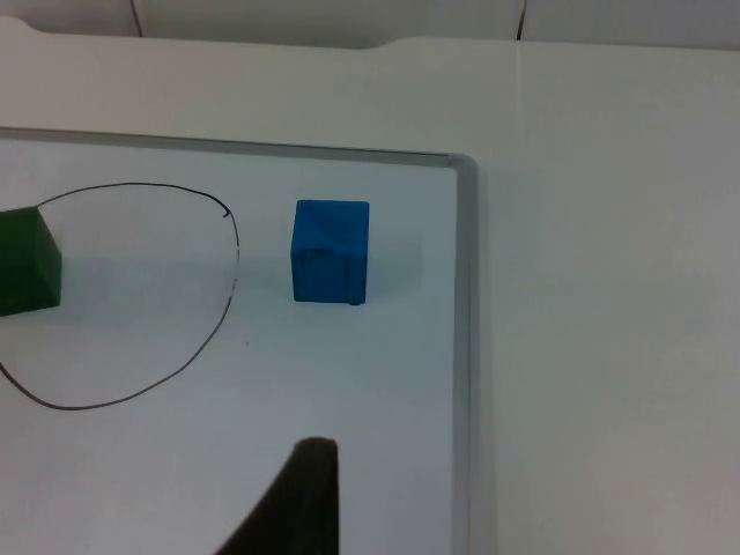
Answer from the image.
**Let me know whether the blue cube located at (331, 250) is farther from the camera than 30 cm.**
yes

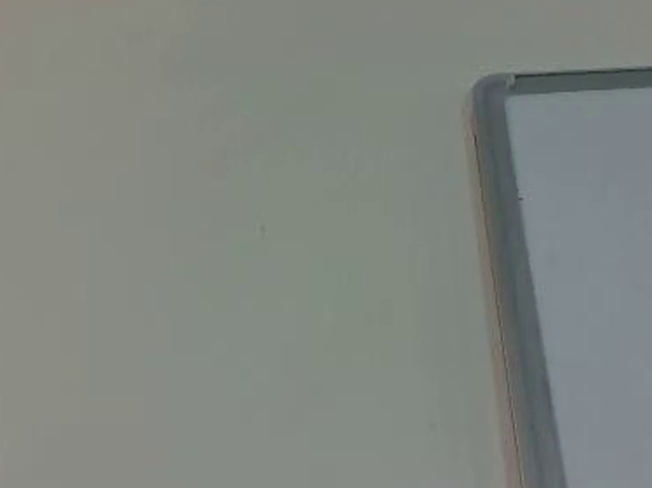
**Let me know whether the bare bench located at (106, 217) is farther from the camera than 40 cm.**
yes

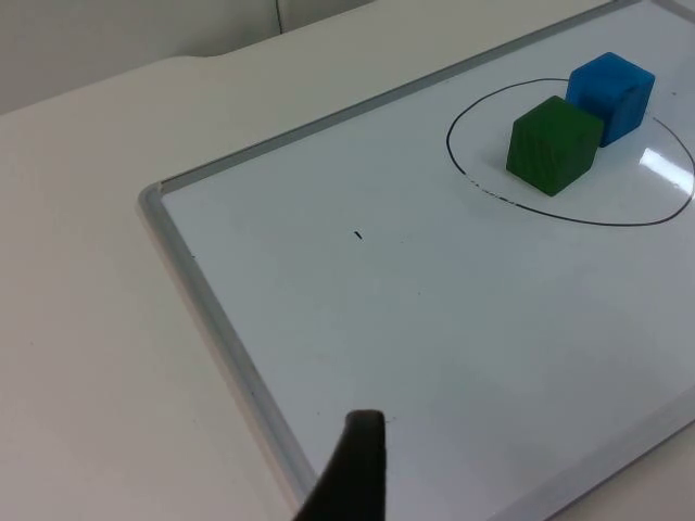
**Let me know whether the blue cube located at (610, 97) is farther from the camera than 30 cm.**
yes

